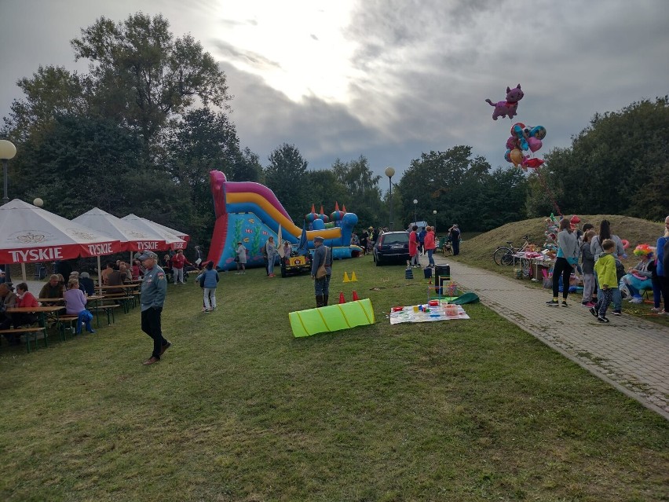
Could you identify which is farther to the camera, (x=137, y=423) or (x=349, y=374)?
(x=349, y=374)

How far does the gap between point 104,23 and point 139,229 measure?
2638cm

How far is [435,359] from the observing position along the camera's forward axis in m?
6.01

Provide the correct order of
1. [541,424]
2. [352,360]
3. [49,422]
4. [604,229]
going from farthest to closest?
[604,229] → [352,360] → [49,422] → [541,424]

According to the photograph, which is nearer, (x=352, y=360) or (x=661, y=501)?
(x=661, y=501)

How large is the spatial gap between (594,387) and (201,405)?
4.62 meters

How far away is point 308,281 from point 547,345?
35.7 feet

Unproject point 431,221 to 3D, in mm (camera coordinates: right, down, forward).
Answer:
(12538, -3858, 53969)

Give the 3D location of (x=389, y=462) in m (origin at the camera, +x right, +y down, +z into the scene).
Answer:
(0.48, 1.83, 3.62)

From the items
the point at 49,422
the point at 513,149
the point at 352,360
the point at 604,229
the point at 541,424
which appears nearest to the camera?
the point at 541,424

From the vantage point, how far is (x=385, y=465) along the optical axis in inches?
141

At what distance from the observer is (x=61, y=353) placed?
822 centimetres

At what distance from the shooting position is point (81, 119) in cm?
2678

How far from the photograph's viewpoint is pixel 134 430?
460 cm

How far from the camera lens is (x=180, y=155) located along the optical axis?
120ft

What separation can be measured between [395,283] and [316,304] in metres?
3.76

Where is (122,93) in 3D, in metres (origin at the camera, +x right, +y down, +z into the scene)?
(-15.83, -11.76, 31.11)

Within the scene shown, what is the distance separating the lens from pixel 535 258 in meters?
13.8

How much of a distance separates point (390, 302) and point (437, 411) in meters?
5.96

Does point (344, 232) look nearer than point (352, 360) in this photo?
No

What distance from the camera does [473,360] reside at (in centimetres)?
583

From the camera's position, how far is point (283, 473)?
358cm

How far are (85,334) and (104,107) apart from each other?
27.7m
